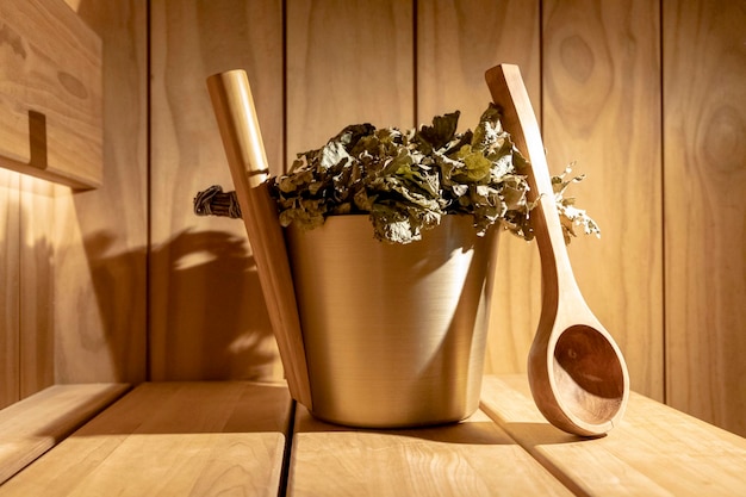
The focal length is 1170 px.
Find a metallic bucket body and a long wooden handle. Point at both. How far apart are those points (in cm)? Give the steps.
Metallic bucket body: pixel (393, 321), depth ≈ 123.4 cm
Long wooden handle: pixel (260, 219), depth ≈ 125.8 cm
Gap in the image plane ≈ 18.0 cm
Depth gap = 125.8 - 123.4 = 2.4 cm
Distance = √(gap in the image plane² + depth gap²) = √(18.0² + 2.4²) = 18.2 cm
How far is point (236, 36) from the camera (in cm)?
156.5
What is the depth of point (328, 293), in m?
1.251
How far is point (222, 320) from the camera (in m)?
1.556
